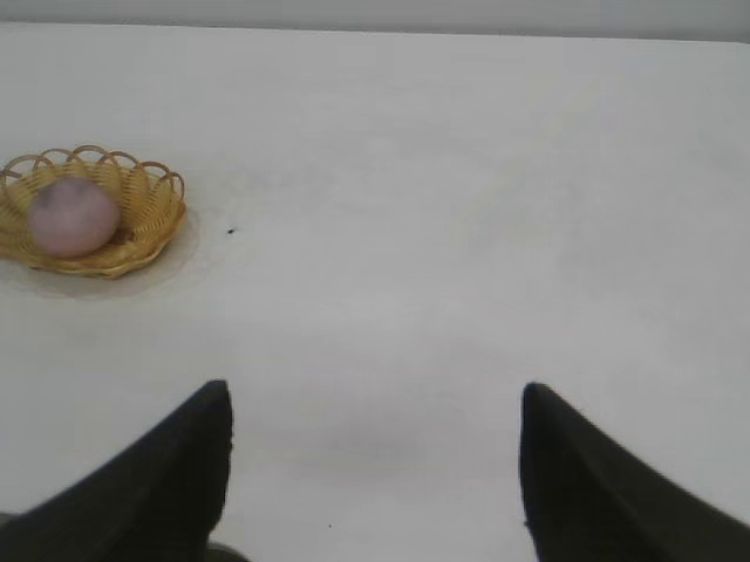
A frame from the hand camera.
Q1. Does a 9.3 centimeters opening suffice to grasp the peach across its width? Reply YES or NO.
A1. YES

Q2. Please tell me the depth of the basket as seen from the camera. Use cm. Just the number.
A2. 42.9

